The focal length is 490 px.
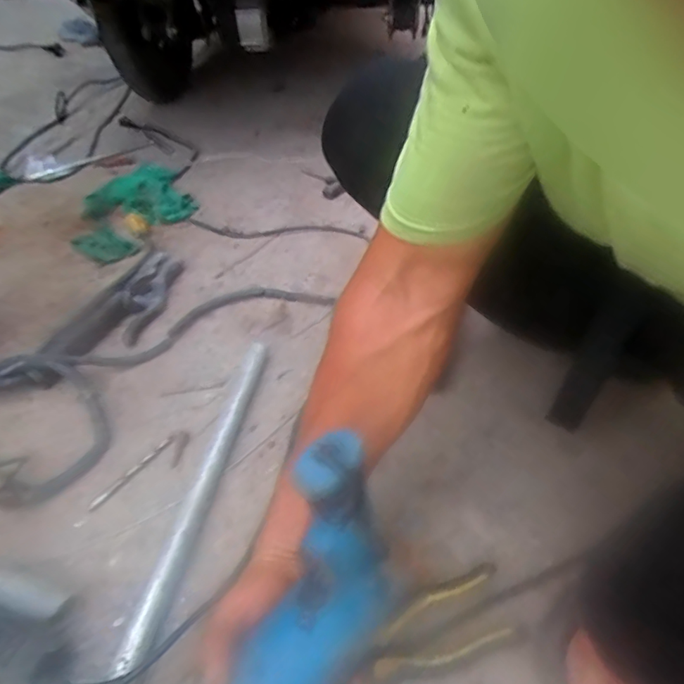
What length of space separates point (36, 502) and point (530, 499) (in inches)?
20.90

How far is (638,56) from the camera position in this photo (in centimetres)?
20.3

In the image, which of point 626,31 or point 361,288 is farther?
point 361,288

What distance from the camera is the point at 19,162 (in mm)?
1148

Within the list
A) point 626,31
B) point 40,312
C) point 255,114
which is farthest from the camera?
point 255,114

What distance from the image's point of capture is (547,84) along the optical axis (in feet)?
0.754

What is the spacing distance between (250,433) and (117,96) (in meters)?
1.286

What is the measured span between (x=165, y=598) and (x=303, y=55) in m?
1.230

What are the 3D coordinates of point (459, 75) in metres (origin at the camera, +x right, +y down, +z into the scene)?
(0.062, -0.140, 0.255)

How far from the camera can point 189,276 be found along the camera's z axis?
80.4 cm

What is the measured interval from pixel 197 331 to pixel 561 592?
21.61 inches

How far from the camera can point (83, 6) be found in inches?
34.73

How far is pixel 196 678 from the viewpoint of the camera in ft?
1.387

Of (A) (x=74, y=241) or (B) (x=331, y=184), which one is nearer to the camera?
(A) (x=74, y=241)

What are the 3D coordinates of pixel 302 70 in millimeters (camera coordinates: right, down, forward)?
(-100, -693, 1243)

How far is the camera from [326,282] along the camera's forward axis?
2.571 ft

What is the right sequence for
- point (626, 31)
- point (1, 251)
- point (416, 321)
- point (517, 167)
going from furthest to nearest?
point (1, 251), point (416, 321), point (517, 167), point (626, 31)

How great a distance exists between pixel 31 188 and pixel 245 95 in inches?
22.27

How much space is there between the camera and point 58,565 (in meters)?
0.487

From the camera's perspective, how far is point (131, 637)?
0.423 meters

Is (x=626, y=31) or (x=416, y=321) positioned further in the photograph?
(x=416, y=321)

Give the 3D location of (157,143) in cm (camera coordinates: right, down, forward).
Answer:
(-43.6, -46.8, 115.0)

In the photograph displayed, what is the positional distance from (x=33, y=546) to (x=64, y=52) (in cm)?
154.0
